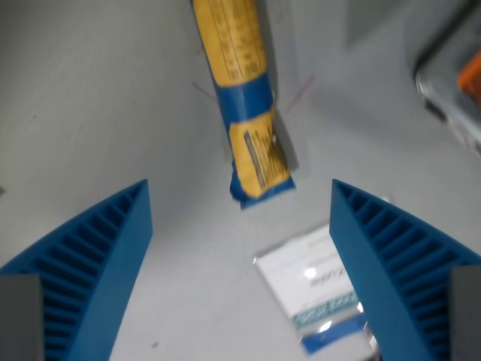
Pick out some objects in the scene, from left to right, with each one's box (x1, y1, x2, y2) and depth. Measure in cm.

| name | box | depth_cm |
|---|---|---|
| yellow blue snack wrapper | [191, 0, 295, 207] | 23.7 |
| white blue plastic packet | [254, 224, 367, 354] | 33.4 |

